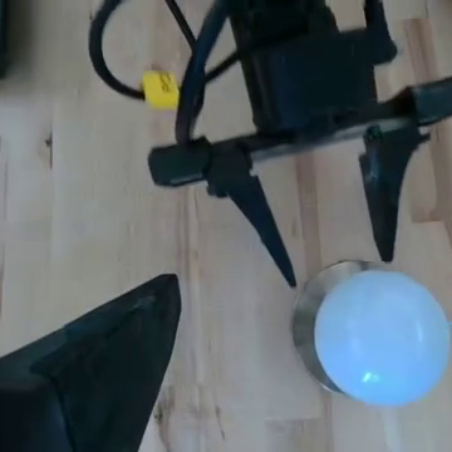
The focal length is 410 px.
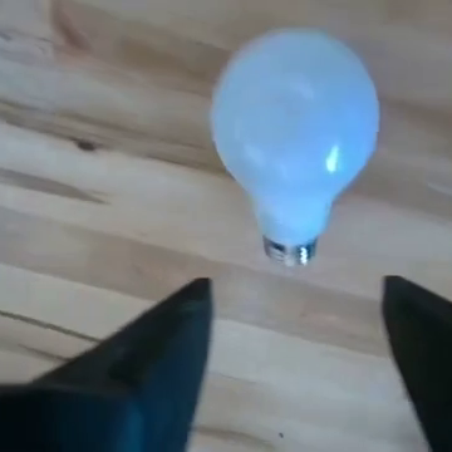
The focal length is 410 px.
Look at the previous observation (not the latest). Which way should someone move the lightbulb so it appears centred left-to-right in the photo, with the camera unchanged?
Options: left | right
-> left
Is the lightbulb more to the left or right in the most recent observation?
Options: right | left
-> right
